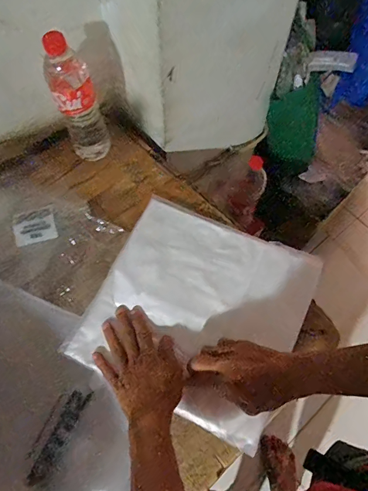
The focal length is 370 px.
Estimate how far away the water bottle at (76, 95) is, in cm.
58.7
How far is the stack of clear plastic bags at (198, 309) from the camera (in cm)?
55.6
